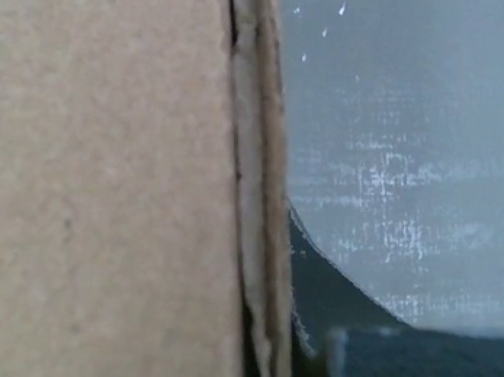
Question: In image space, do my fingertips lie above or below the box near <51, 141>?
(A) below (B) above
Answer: A

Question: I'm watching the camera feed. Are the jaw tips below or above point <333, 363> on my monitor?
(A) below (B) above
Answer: B

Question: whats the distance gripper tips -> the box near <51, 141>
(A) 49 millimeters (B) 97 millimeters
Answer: B

